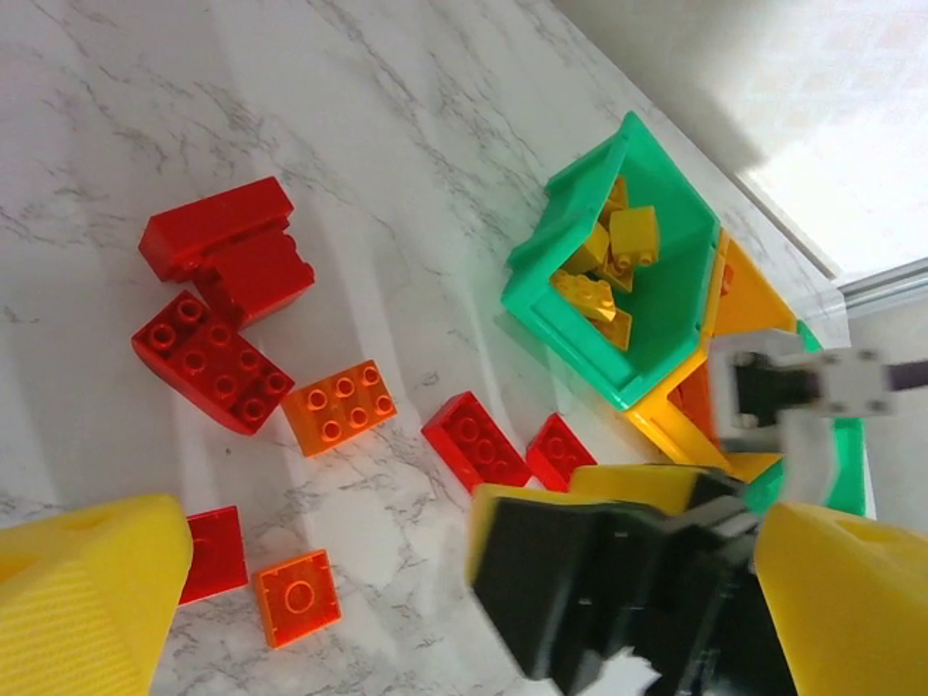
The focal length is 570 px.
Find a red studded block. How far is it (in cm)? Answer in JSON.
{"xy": [184, 344], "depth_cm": 23.8}
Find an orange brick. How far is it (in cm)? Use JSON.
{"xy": [350, 402], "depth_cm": 27.9}
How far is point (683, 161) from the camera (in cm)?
62.6
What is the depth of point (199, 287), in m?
0.263
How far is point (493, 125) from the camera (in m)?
0.440
